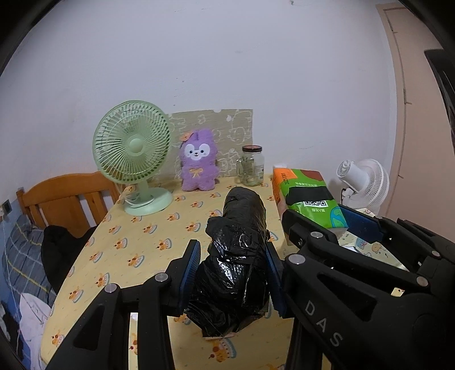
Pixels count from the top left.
Does the purple plush rabbit measure under 20 centimetres across? (Y/N) Y
Right or left: which way would the pale green desk fan need to move to be horizontally centred in the frame? Right
If the robot picked up the purple plush rabbit and carried it to the pale green desk fan, would that object end up farther from the camera or closer to it than where it started? Closer
